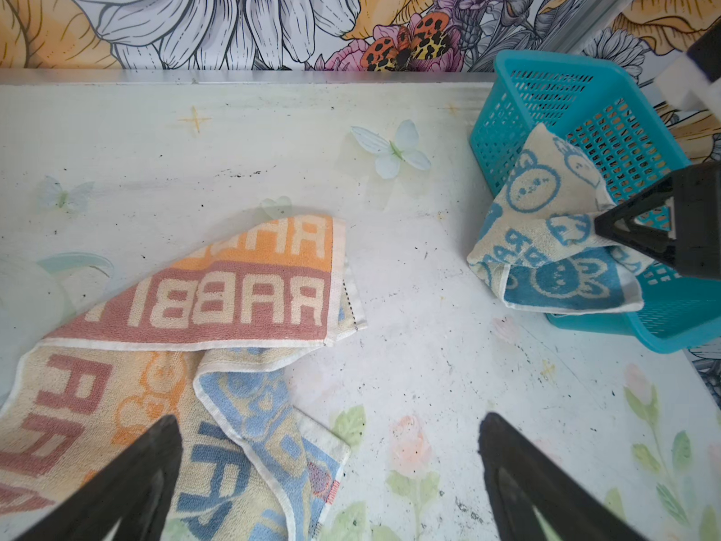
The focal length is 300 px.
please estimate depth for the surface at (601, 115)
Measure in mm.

Approx. 499 mm.

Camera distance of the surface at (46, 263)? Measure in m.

Approx. 0.234 m.

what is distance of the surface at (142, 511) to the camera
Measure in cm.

Approx. 7.6 cm.

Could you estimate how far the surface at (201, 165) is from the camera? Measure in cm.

Approx. 31.0 cm.

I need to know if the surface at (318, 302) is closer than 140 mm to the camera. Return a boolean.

False

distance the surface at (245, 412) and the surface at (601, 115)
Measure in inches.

Approx. 24.6 in.

